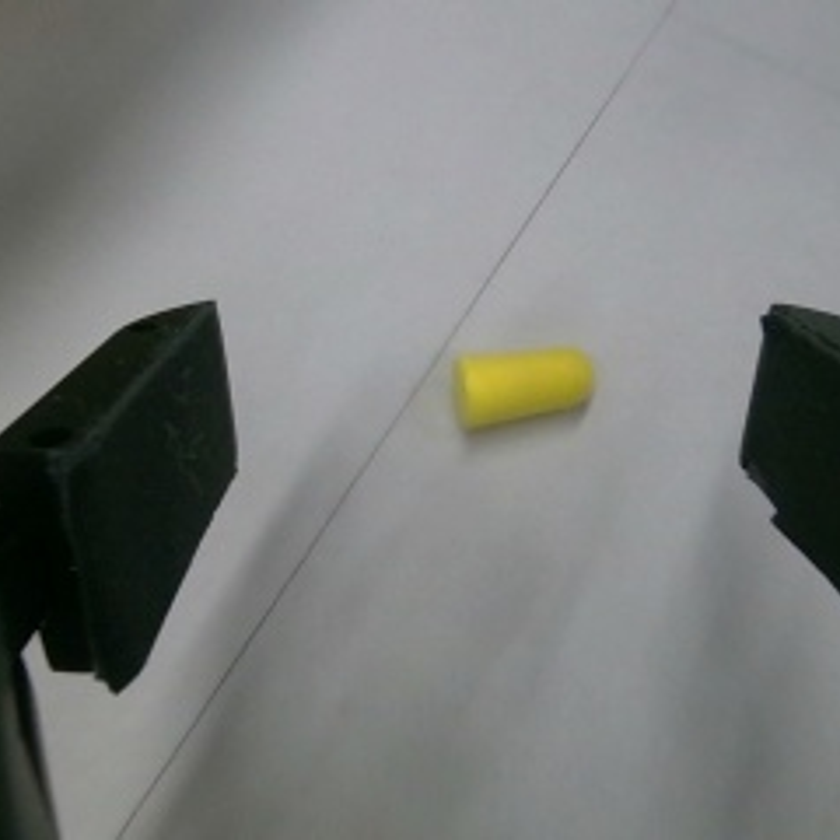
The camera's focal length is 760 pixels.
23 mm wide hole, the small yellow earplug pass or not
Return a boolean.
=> true
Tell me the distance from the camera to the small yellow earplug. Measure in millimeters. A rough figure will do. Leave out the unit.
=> 130
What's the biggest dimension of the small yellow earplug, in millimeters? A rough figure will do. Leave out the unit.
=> 25
